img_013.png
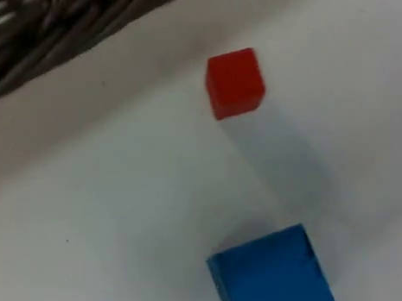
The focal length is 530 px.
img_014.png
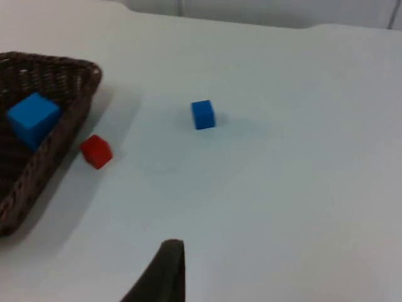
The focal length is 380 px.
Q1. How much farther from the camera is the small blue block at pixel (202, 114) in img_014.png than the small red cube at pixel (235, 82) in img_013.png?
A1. 0.231 meters.

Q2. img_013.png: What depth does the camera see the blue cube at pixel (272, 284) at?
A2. 0.262 meters.

